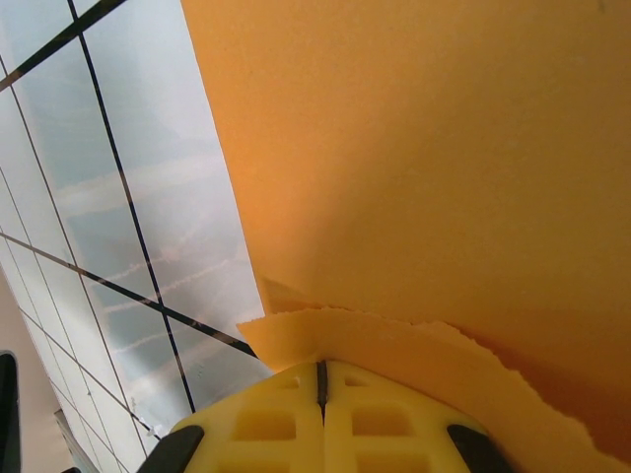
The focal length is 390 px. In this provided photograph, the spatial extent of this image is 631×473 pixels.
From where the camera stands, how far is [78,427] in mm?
457

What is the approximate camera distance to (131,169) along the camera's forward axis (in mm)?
130

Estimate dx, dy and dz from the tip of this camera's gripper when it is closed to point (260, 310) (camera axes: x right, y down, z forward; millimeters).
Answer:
(-17, -15, 12)

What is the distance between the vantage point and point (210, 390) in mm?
148

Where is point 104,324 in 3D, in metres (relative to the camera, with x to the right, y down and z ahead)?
(-0.120, 0.048, 0.220)

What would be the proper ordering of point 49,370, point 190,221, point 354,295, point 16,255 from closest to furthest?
1. point 354,295
2. point 190,221
3. point 16,255
4. point 49,370

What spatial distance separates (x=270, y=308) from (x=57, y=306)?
0.271 meters

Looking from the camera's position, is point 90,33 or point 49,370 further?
point 49,370

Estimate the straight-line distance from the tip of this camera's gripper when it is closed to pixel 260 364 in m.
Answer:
0.028

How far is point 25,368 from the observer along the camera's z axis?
0.546 meters

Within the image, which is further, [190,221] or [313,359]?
[190,221]

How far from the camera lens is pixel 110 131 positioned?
13.0cm

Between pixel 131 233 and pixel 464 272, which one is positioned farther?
pixel 131 233

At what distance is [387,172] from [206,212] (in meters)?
0.060

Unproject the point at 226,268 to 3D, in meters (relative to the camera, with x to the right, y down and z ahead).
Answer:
(-0.025, 0.008, 0.110)

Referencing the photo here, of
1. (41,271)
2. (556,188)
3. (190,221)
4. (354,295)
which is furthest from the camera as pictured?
(41,271)

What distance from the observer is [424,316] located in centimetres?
6.9

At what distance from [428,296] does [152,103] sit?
3.52 inches

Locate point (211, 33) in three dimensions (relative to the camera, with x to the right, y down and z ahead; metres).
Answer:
(-0.022, -0.044, 0.081)

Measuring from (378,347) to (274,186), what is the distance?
0.130 ft

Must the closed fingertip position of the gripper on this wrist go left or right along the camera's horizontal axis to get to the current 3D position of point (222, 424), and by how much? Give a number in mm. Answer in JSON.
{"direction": "left", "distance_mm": 17}

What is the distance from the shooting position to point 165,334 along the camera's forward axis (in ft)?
0.525

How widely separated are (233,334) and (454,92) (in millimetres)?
95

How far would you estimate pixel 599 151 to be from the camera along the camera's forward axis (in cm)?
4.5

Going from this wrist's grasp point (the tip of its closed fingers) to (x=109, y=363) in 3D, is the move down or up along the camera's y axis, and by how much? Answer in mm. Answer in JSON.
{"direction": "down", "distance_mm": 42}

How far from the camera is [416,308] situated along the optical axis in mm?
69
